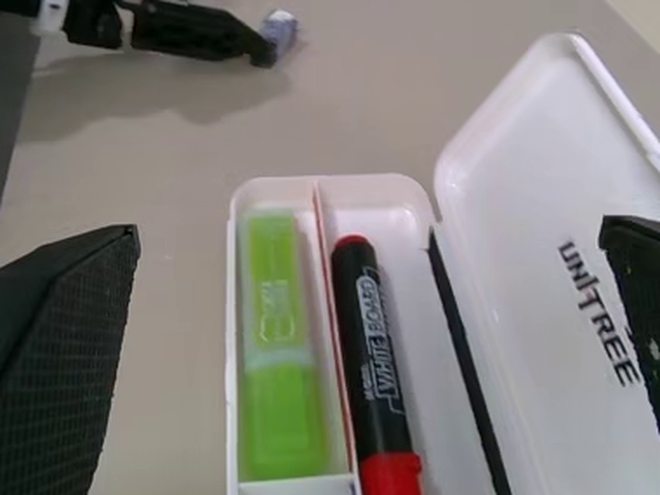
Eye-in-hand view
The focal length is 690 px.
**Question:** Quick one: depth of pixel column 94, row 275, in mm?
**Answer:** 85

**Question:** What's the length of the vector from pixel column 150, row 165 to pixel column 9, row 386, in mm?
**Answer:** 288

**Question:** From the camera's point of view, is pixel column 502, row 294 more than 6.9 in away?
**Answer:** yes

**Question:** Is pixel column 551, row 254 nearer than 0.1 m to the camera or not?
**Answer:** no

